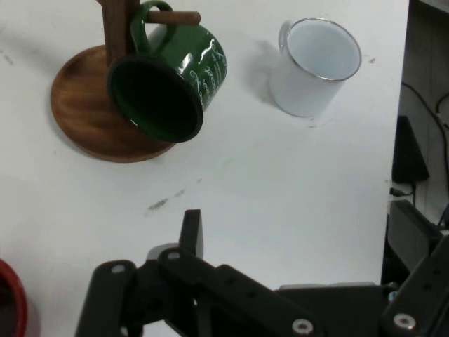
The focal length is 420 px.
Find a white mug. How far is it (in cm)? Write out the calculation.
Pixel: (320, 53)
Opposite edges: (306, 116), (325, 20)
Apparent size = sqrt((325 - 306)^2 + (116 - 20)^2) = 98 px
Real size: about 10.6 cm
Depth = focal length * real size / apparent size = 420 * 10.6 / 98 = 45.4 cm
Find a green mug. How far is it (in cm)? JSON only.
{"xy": [163, 87], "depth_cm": 39.0}
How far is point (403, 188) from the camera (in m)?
1.22
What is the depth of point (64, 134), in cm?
42.4
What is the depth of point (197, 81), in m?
0.33
